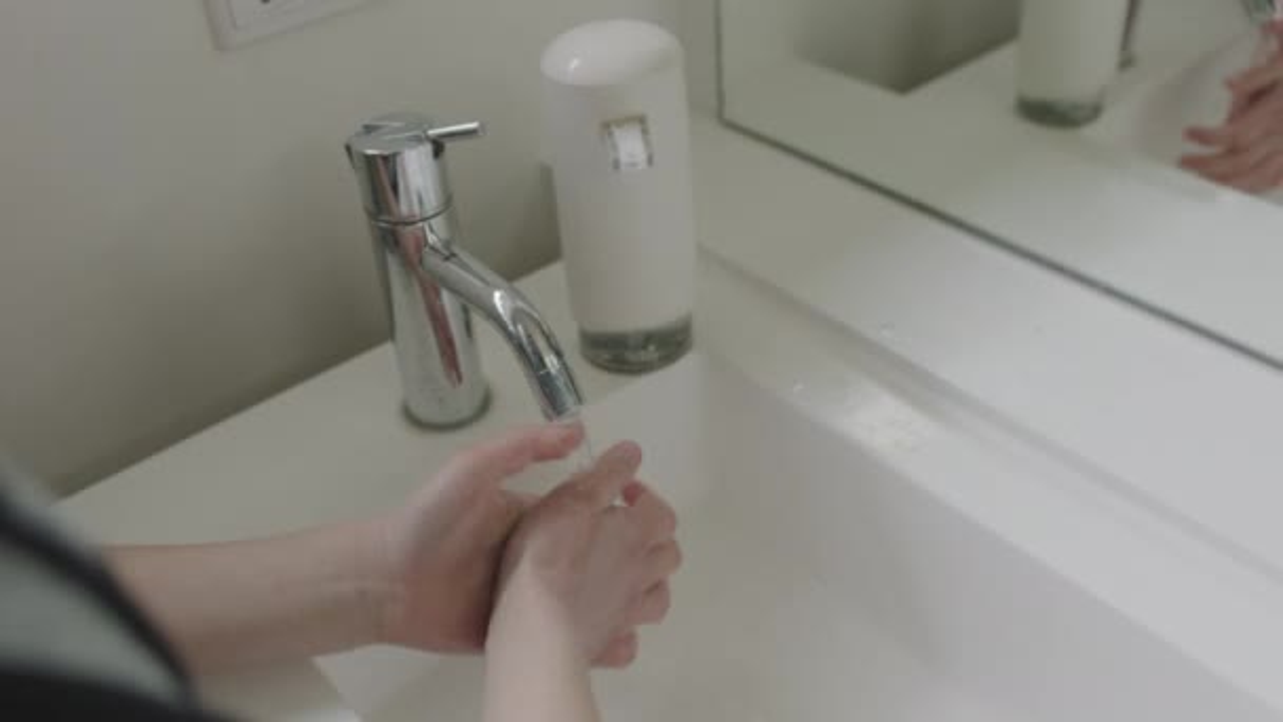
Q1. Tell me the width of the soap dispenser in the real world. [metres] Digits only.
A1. 0.07

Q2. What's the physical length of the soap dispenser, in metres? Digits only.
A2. 0.18

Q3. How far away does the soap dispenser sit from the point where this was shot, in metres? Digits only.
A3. 0.93

